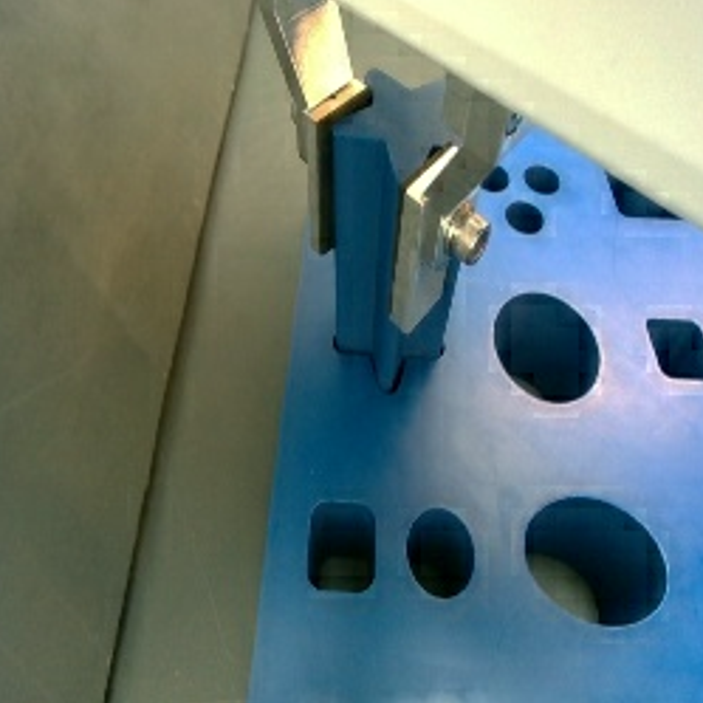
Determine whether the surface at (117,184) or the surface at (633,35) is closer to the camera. The surface at (633,35).
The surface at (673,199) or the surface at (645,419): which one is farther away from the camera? The surface at (645,419).
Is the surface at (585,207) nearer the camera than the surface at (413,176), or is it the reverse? The surface at (413,176).
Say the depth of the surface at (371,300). 16.1 cm.
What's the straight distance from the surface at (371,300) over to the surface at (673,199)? 10.4 cm.
